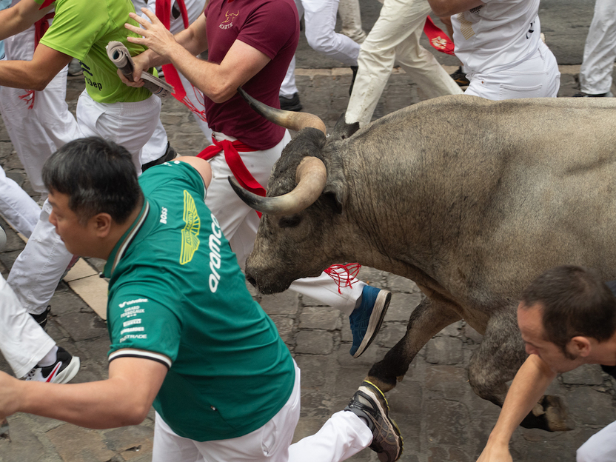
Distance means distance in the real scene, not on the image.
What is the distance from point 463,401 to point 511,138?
1806 mm

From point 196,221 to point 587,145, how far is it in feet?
6.52

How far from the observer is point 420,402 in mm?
4528

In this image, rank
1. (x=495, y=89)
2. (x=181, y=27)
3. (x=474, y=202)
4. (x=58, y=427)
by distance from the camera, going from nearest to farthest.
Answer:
1. (x=474, y=202)
2. (x=58, y=427)
3. (x=495, y=89)
4. (x=181, y=27)

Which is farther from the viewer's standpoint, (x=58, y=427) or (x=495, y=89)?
(x=495, y=89)

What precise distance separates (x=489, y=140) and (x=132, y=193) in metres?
1.92

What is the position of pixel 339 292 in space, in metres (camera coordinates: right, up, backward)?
(0.21, -0.42, -4.77)

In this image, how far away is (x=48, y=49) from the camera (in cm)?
449

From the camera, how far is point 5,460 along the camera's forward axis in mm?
3985

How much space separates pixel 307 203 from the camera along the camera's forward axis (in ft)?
11.6

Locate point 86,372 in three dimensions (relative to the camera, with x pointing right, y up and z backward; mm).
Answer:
(-1510, -960, -4766)

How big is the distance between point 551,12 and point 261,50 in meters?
8.09

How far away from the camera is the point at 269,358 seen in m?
2.92

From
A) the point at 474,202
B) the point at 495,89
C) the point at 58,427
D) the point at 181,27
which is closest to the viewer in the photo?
the point at 474,202

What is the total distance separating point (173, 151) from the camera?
717cm

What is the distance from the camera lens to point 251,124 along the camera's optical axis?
14.5ft

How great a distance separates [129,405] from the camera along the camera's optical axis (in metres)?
2.05

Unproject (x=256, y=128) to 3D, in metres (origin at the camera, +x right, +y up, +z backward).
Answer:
(-0.33, 0.65, -4.44)

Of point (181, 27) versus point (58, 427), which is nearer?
point (58, 427)

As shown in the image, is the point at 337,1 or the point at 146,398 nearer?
the point at 146,398

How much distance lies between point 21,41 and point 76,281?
198cm

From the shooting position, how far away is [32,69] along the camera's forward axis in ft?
14.8

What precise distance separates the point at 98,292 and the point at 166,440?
109 inches
